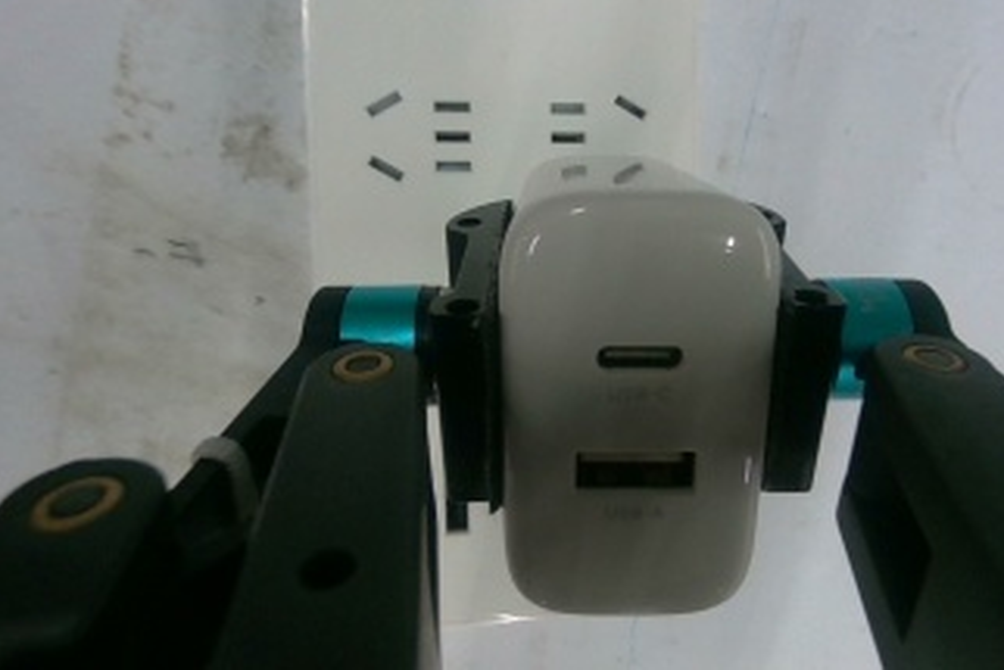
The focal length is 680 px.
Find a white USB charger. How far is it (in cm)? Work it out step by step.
Location: (628, 403)
Edge pixels: (506, 384), (768, 384)
Size in the image = 768 - 506 = 262 px
Actual size: about 3.3 cm
Depth = focal length * actual size / size in the image = 680 * 3.3 / 262 = 8.6 cm
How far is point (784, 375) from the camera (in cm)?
8.6
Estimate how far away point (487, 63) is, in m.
0.146
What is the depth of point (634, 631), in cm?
19.5
